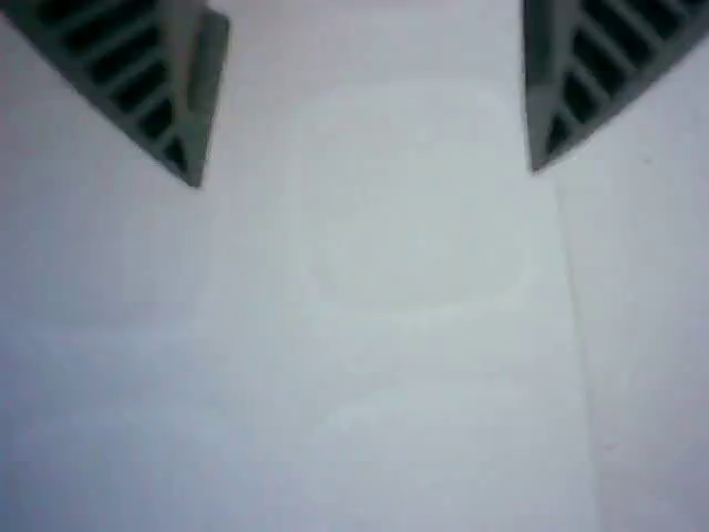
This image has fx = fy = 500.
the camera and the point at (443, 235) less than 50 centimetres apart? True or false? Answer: True.
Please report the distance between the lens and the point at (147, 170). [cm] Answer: 24.9 centimetres.
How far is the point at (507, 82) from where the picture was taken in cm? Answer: 24.0 centimetres.
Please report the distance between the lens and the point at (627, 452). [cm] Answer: 25.0 centimetres.
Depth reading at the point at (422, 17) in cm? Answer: 23.8 centimetres.
